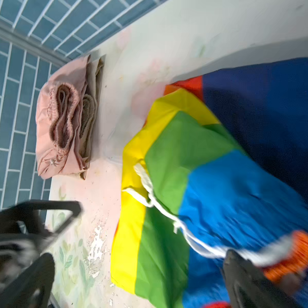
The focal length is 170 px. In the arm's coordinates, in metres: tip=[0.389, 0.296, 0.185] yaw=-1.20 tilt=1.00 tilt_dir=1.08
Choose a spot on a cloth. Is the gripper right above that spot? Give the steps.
Cloth: pixel (140, 257)
Where the gripper would land: (201, 237)
Offset right in the image ≈ -0.072 m
Offset up in the image ≈ -0.029 m
Image right, in the arm's axes = (cos(yaw), sin(yaw)) = (cos(-1.20), sin(-1.20)) = (0.362, -0.932)
Image up, in the arm's axes = (-sin(yaw), cos(yaw)) = (0.932, 0.362)
Move = offset right × image right + offset up × image up = -0.072 × (0.362, -0.932) + (-0.029) × (0.932, 0.362) = (-0.053, 0.057) m
Goal = tip + move = (0.389, 0.296) + (-0.053, 0.057) = (0.336, 0.353) m
Distance to move = √((-0.053)² + 0.057²) = 0.078 m
Lined up (within 0.02 m)? 0.078 ≥ 0.02, so no
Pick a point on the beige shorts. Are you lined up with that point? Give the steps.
Beige shorts: pixel (92, 106)
Where the gripper would land: (201, 237)
Offset right in the image ≈ -0.294 m
Offset up in the image ≈ 0.255 m
Image right, in the arm's axes = (cos(yaw), sin(yaw)) = (cos(-1.20), sin(-1.20)) = (0.362, -0.932)
Image up, in the arm's axes = (-sin(yaw), cos(yaw)) = (0.932, 0.362)
Move = offset right × image right + offset up × image up = -0.294 × (0.362, -0.932) + 0.255 × (0.932, 0.362) = (0.131, 0.366) m
Goal = tip + move = (0.389, 0.296) + (0.131, 0.366) = (0.520, 0.662) m
Distance to move = √(0.131² + 0.366²) = 0.389 m
Lined up (within 0.02 m)? 0.389 ≥ 0.02, so no
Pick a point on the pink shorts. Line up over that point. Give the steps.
Pink shorts: pixel (59, 120)
Where the gripper would land: (201, 237)
Offset right in the image ≈ -0.324 m
Offset up in the image ≈ 0.207 m
Image right, in the arm's axes = (cos(yaw), sin(yaw)) = (cos(-1.20), sin(-1.20)) = (0.362, -0.932)
Image up, in the arm's axes = (-sin(yaw), cos(yaw)) = (0.932, 0.362)
Move = offset right × image right + offset up × image up = -0.324 × (0.362, -0.932) + 0.207 × (0.932, 0.362) = (0.076, 0.377) m
Goal = tip + move = (0.389, 0.296) + (0.076, 0.377) = (0.465, 0.673) m
Distance to move = √(0.076² + 0.377²) = 0.385 m
Lined up to begin with (within 0.02 m)? 0.385 ≥ 0.02, so no
